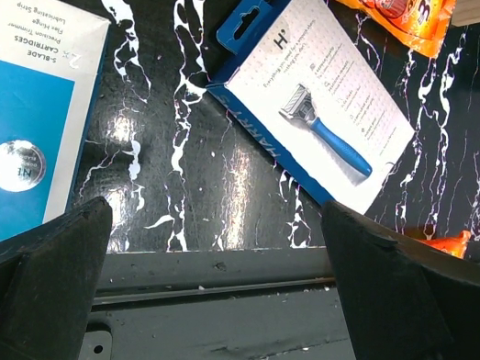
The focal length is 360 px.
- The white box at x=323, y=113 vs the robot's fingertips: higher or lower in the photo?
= higher
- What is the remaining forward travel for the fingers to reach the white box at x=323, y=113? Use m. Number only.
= 0.139
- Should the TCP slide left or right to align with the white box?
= right
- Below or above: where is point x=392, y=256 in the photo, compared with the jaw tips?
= below
